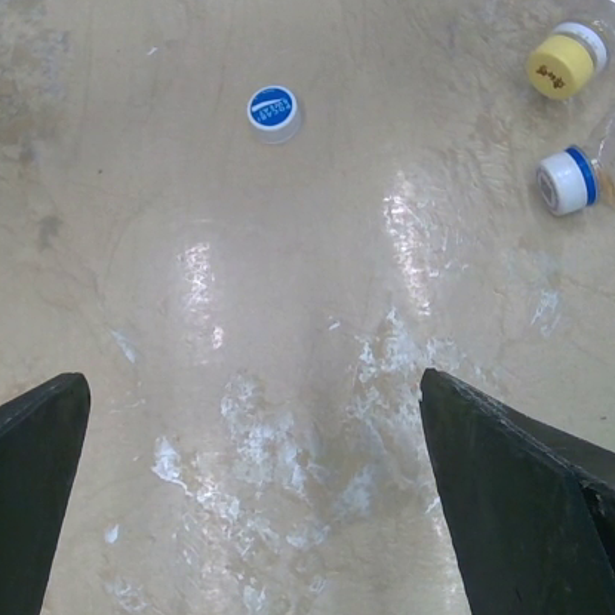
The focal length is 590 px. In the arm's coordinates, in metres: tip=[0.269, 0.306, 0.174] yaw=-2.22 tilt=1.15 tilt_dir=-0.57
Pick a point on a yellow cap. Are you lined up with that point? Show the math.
Yellow cap: pixel (562, 62)
Going straight down, the gripper lands at: (307, 431)
Error right in the picture ~ 0.131 m
Error up in the picture ~ 0.167 m
Picture right, in the arm's axes = (cos(yaw), sin(yaw)) = (cos(-2.22), sin(-2.22)) = (-0.605, -0.797)
Picture up, in the arm's axes = (-sin(yaw), cos(yaw)) = (0.797, -0.605)
Move = error right * picture right + error up * picture up = 0.131 * (-0.605, -0.797) + 0.167 * (0.797, -0.605) = (0.054, -0.205) m
Target = tip + move = (0.269, 0.306) + (0.054, -0.205) = (0.323, 0.101) m
Distance to move = sqrt(0.054**2 + (-0.205)**2) = 0.212 m
Lined up (within 0.02 m)? 0.212 >= 0.02, so no
